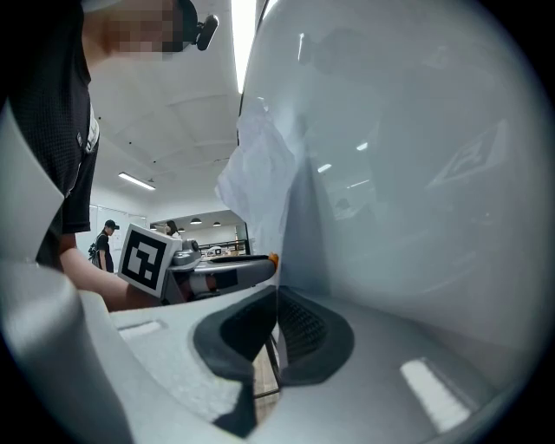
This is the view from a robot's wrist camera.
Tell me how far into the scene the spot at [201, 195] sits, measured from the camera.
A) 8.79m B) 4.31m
B)
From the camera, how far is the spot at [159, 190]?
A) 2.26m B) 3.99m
B)
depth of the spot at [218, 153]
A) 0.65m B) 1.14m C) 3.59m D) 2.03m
C)
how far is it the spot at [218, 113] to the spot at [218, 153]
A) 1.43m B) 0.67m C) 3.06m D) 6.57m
A)
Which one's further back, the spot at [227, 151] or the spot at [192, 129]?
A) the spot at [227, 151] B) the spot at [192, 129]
A)
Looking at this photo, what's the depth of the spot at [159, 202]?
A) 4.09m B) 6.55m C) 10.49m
A)
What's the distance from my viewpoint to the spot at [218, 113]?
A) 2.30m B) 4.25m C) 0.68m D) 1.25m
A)
